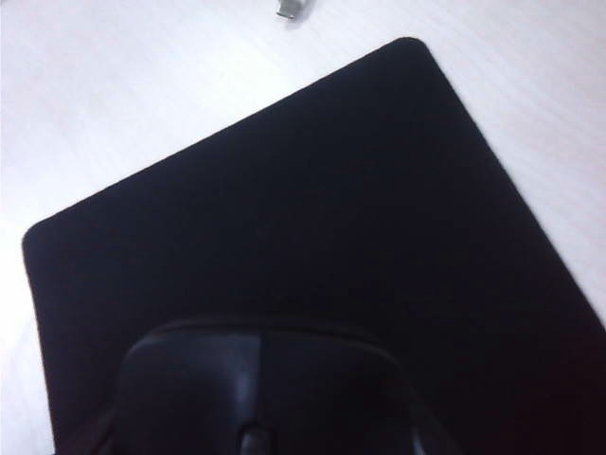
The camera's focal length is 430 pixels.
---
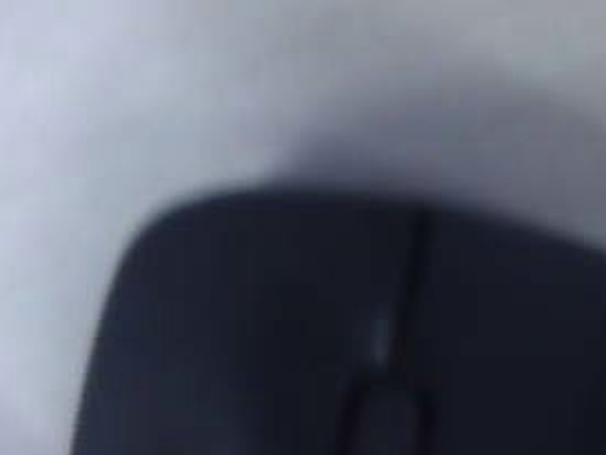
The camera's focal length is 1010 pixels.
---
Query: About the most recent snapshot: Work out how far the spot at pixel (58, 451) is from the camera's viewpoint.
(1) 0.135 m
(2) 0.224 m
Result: 1
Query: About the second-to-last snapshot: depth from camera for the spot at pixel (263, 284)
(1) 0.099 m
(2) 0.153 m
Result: 2
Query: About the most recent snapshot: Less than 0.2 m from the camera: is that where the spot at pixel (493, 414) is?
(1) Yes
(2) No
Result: 1
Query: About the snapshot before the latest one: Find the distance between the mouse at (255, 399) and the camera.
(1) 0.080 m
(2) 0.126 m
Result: 1
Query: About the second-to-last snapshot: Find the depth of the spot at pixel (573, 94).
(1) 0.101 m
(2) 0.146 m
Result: 2
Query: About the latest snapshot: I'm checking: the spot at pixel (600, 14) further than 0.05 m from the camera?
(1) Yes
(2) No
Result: 1
